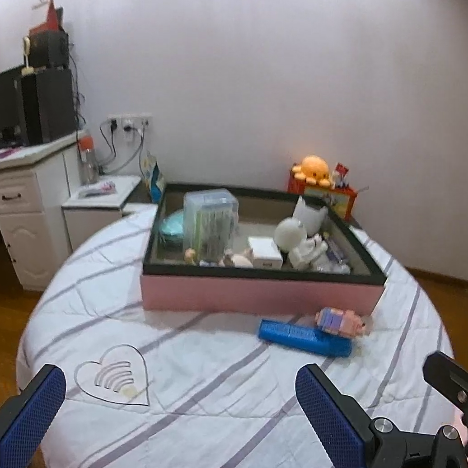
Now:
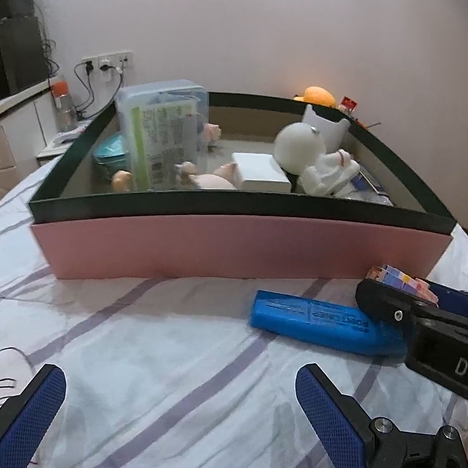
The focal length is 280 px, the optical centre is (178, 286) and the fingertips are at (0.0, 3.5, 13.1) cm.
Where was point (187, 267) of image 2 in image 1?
[224, 306]
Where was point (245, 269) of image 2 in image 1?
[256, 308]
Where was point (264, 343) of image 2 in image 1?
[266, 345]
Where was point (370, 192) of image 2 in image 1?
[335, 262]
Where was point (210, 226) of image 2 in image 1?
[240, 285]
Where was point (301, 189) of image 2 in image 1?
[289, 262]
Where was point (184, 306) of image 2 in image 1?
[224, 326]
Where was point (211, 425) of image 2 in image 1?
[242, 381]
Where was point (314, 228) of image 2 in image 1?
[296, 286]
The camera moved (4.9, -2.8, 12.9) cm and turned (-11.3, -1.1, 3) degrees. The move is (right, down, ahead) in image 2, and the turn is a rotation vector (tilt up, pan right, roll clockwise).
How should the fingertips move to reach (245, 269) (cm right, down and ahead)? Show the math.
In image 1: (256, 308)
Lens distortion: too large to triangulate
Depth by eye ≈ 15.9 cm
Right of the camera = (x - centre x) * depth / focal length = (245 - 178) * 15.9 / 280 = 3.8 cm
Down from the camera = (y - centre y) * depth / focal length = (269 - 286) * 15.9 / 280 = -1.0 cm
Offset = (right, down, depth) - fingertips = (3.8, -1.0, 15.9) - (0.0, 3.5, 13.1) = (3.8, -4.5, 2.8) cm
Would the fingertips close on that exact spot? no
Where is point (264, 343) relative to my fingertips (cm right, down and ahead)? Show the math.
In image 1: (266, 345)
Lens distortion: small
Without the rotation = (266, 345) rotated by (11.3, 1.1, -3) degrees = (272, 284)
Disparity in y = 284 - 343 = -59 px
Pixels from centre = 284 - 286 = -2 px
Depth = (focal length * move down - pixels from centre * move ahead) / disparity = (280 * (-2.8) - (-2) * 12.9) / (-59) = (-784 - (-25.8)) / (-59) = -758.2 / (-59) = 12.9 cm
Right of the camera ≈ 4.1 cm
Down from the camera ≈ 2.7 cm
Offset = (right, down, depth) - fingertips = (4.1, 2.7, 12.9) - (0.0, 3.5, 13.1) = (4.1, -0.8, -0.2) cm
Would the fingertips close on that exact spot? maybe
